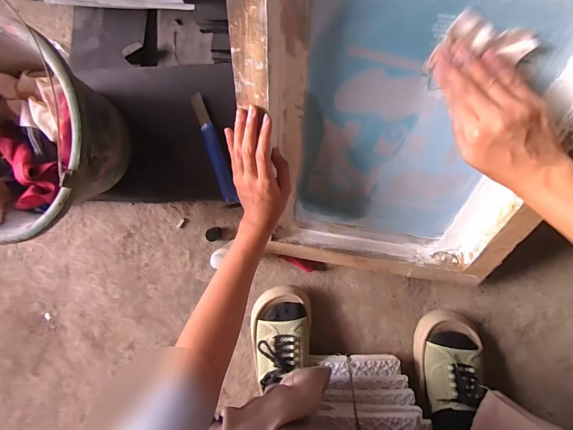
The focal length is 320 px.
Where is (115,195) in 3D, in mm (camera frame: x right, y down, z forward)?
(-289, -32, 534)

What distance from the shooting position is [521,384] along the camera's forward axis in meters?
0.555

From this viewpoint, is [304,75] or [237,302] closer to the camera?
[304,75]

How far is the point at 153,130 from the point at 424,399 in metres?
0.639

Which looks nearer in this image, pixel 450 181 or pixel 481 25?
pixel 481 25

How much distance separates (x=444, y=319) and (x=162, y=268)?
1.649ft

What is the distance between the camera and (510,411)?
0.399 meters

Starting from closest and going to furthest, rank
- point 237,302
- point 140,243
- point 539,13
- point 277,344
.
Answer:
point 539,13
point 237,302
point 277,344
point 140,243

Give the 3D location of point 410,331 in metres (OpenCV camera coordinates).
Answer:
(0.216, 0.203, 0.552)

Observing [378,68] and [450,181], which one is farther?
[450,181]

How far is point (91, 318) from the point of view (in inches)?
24.47

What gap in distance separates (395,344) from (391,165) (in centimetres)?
33.6

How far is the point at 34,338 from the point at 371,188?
71.2 centimetres

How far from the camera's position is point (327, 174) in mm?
442

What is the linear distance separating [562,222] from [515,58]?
0.155 meters

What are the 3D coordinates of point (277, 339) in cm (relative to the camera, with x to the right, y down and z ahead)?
(-1.5, 20.4, 51.8)

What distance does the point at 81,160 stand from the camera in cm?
35.4

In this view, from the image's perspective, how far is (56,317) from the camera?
62.2 centimetres

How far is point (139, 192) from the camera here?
56.0 cm

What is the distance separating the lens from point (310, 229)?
1.728ft

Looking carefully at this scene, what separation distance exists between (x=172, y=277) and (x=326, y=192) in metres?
0.339

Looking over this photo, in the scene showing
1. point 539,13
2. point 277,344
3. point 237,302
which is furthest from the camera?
point 277,344

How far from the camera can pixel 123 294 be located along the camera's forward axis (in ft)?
1.997
